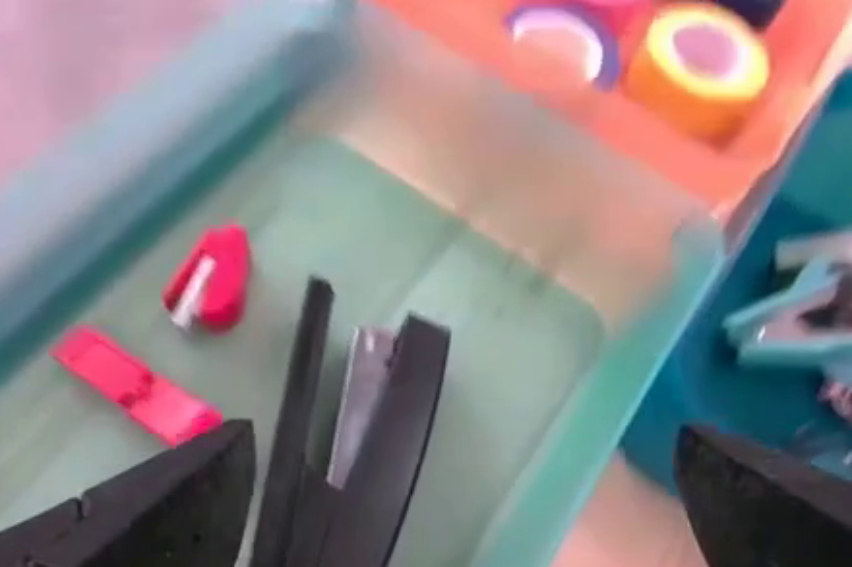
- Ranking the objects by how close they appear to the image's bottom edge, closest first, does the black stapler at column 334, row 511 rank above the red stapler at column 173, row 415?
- Yes.
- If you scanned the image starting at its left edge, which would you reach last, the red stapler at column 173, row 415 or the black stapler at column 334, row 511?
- The black stapler.
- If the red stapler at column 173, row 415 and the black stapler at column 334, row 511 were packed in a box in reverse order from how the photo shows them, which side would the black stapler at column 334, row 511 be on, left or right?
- Left.
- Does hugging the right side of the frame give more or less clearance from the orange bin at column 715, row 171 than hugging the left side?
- Less.
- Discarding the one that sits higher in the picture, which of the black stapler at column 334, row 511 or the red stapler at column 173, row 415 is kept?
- The black stapler.
